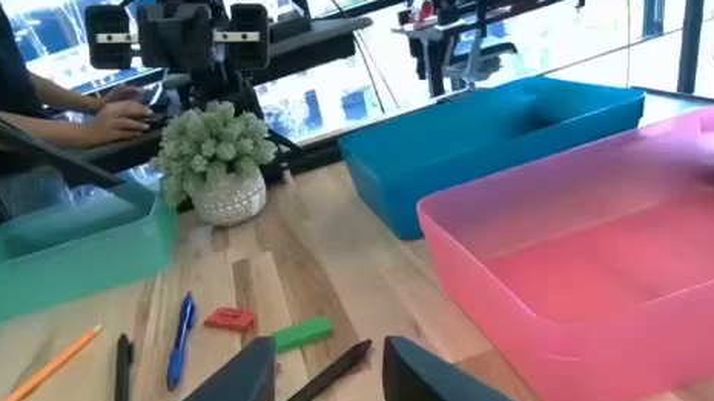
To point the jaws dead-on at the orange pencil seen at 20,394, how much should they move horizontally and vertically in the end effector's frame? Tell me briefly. Move the gripper 9.3 inches left and 7.4 inches down.
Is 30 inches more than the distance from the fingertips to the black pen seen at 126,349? yes
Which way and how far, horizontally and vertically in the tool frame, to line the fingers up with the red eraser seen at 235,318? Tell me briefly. You'd move 2.2 inches left and 5.2 inches down.
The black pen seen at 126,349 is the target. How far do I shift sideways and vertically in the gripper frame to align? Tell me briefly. It's 6.0 inches left and 6.2 inches down.
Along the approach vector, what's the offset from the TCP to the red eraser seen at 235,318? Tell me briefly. 11.4 inches along the approach axis.
